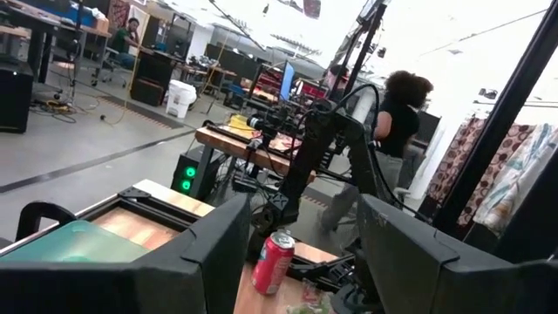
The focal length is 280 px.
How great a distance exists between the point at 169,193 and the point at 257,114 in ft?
3.043

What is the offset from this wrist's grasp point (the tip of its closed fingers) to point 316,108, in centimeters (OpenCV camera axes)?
(6.3, -12.4, 47.6)

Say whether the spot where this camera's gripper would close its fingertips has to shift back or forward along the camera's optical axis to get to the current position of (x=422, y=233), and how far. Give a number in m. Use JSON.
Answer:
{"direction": "back", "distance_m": 0.037}

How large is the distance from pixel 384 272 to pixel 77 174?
2904mm

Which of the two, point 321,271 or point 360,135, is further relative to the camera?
point 321,271

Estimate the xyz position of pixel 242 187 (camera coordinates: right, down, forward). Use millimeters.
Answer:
(-371, 280, 2768)

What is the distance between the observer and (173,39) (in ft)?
17.071

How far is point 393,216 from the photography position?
0.275 feet

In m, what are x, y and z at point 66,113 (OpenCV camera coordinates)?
(-2.715, -0.576, 3.544)

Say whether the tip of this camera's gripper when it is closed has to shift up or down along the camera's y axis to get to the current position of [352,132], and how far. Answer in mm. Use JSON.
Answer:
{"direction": "up", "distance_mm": 72}

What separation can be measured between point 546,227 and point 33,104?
16.671 ft

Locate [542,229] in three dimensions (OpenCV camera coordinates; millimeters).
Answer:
(1650, 444, 1760)

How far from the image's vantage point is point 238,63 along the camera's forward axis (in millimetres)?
5407

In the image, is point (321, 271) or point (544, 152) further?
point (544, 152)

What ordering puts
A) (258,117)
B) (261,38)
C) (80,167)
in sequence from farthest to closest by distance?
1. (261,38)
2. (80,167)
3. (258,117)

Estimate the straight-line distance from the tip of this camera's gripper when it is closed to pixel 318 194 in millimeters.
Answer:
3881

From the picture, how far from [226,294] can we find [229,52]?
5765mm

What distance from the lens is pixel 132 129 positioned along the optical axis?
12.694 ft

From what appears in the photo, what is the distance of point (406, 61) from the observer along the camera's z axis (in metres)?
4.854

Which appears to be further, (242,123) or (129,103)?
(129,103)

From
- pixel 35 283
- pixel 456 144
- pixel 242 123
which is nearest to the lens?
pixel 35 283

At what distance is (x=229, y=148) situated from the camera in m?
1.736

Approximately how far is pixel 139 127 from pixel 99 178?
176.5 centimetres

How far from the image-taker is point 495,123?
565 mm

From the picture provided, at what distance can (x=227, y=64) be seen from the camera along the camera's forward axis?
5427 millimetres

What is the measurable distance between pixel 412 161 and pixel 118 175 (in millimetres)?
3156

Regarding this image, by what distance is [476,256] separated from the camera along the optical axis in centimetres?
6.2
